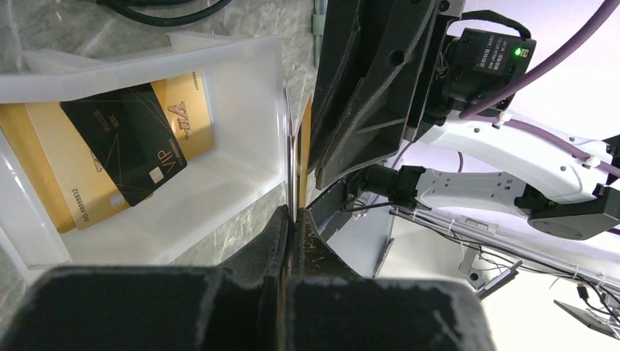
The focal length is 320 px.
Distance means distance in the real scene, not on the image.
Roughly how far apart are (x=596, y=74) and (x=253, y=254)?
824mm

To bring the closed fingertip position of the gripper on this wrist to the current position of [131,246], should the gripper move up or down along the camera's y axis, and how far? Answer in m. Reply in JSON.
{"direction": "down", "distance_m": 0.026}

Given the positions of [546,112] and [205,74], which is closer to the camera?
[205,74]

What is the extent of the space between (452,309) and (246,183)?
0.24 meters

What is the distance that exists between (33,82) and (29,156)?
0.224 feet

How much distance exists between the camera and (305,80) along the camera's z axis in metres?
0.41

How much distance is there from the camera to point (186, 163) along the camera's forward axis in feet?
0.85

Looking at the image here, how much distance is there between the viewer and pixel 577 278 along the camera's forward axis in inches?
31.04

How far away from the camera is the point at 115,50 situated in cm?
20.9

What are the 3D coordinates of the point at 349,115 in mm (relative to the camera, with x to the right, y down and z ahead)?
(21, -32, 166)

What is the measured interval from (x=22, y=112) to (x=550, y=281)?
1.08 meters

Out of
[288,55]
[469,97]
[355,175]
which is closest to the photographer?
[469,97]

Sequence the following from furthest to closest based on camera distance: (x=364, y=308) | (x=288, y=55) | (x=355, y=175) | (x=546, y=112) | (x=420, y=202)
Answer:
(x=546, y=112) → (x=355, y=175) → (x=420, y=202) → (x=288, y=55) → (x=364, y=308)

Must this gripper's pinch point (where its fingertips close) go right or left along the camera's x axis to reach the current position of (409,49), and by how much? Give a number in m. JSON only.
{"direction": "right", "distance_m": 0.059}

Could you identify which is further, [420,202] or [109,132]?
[420,202]

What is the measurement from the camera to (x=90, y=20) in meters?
0.19

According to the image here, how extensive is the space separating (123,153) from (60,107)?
0.04m

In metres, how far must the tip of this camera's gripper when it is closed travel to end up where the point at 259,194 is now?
0.11

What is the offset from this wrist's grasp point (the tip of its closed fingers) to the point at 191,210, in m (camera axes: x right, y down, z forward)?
(-0.080, 0.007, 0.080)

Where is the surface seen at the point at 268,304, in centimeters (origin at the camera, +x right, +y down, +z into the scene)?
(-0.6, 1.9, 4.8)

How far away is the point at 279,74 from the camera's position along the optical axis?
9.21 inches

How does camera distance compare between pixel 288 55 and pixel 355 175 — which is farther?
pixel 355 175

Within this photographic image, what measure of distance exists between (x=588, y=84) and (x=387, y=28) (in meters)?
0.71

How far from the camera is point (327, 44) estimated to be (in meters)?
0.18

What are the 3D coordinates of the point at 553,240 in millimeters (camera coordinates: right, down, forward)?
(653, 170, 836)

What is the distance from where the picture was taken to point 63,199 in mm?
189

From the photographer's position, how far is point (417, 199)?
0.59 metres
